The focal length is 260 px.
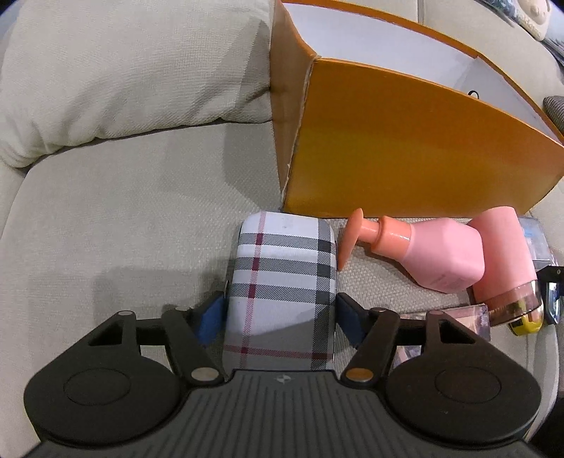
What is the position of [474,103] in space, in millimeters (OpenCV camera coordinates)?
(102, -70, 101)

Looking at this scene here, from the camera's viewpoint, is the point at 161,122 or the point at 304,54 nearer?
the point at 304,54

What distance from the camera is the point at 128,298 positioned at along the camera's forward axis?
161 mm

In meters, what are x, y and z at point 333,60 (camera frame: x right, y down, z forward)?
(0.020, -0.071, 0.089)

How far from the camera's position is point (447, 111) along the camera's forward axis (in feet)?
0.356

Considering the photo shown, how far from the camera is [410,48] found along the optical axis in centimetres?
24.5

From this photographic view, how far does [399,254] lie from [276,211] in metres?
0.097

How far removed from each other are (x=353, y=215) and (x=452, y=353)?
0.116m

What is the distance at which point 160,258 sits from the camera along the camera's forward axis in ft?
0.583

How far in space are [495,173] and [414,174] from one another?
0.080 metres

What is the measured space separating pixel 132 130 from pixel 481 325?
360 mm

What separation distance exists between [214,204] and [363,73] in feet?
0.484

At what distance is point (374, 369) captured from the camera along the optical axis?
0.203 feet

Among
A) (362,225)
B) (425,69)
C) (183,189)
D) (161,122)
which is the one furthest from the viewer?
(425,69)

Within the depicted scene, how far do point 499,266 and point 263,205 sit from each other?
0.187 metres

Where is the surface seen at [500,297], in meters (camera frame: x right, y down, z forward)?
(0.154, 0.045, 0.137)

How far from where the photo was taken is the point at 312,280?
0.450 ft

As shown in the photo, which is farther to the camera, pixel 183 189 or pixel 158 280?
pixel 183 189

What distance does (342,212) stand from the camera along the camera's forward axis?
191 millimetres

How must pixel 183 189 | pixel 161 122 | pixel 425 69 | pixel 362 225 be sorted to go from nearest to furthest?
pixel 362 225 < pixel 183 189 < pixel 161 122 < pixel 425 69

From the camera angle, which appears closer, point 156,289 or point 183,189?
point 156,289

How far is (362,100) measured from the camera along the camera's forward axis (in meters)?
0.106

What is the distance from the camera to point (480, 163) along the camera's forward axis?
0.469 ft
